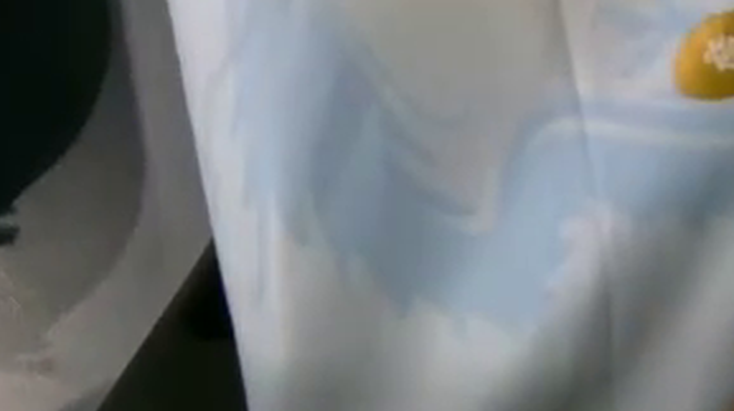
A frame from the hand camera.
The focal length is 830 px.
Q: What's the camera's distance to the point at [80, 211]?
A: around 16.9 cm
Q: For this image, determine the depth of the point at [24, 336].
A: around 17.2 cm
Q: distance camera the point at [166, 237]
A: around 16.9 cm
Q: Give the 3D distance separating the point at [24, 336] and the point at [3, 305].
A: around 0.7 cm
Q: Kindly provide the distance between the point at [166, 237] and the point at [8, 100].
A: around 3.8 cm
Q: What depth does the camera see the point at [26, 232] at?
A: around 16.9 cm
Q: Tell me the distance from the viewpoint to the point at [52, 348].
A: around 17.2 cm
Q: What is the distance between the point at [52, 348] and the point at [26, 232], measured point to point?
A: around 2.3 cm
